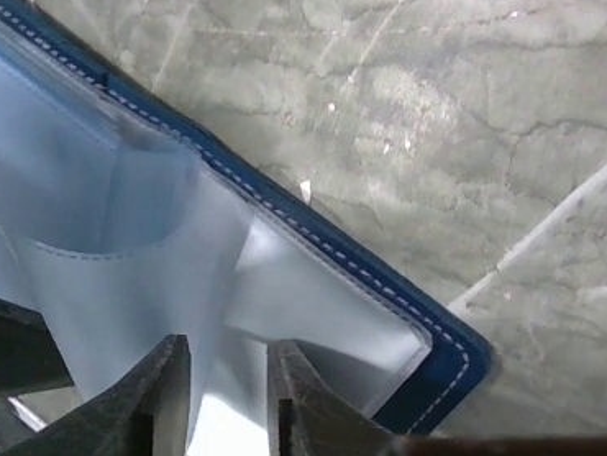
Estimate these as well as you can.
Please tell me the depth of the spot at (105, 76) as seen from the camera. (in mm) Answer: Close to 146 mm.
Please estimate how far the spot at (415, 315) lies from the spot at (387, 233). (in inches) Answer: 0.7 in
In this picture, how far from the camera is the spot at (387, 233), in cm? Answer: Depth: 12.5 cm.
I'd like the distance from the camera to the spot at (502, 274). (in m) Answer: Somewhere near 0.115 m.
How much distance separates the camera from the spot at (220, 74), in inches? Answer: 5.2 in or so.
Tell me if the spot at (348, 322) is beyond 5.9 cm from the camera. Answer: yes
